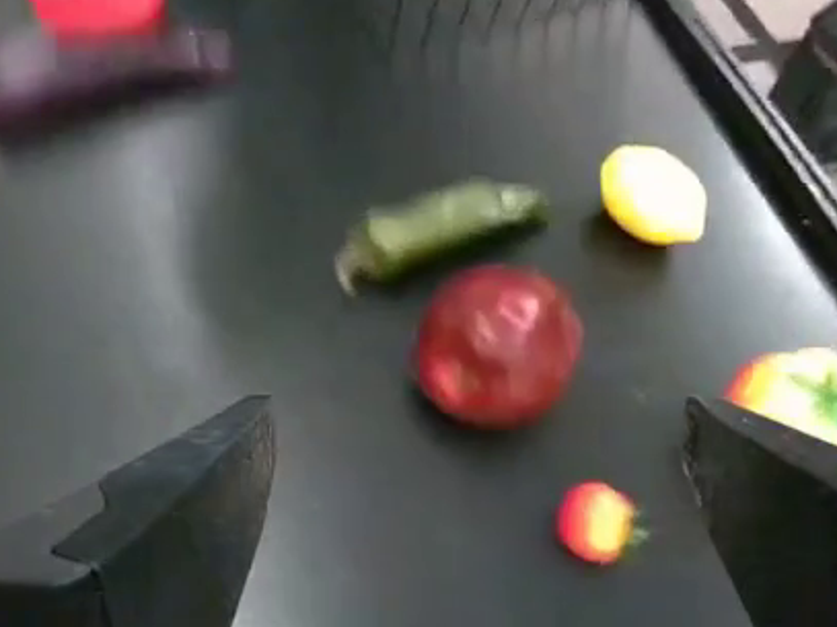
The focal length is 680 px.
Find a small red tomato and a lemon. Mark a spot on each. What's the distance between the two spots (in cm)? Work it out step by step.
Small red tomato: at (597, 514), depth ≈ 30.3 cm
Lemon: at (652, 190), depth ≈ 39.0 cm
Offset across the image ≈ 17.2 cm
Depth offset = 39.0 - 30.3 = 8.7 cm
Total distance = sqrt(offset across the image^2 + depth offset^2) = sqrt(17.2^2 + 8.7^2) = 19.3 cm
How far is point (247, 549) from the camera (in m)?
0.095
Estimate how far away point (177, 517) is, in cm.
7.4
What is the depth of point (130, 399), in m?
0.333
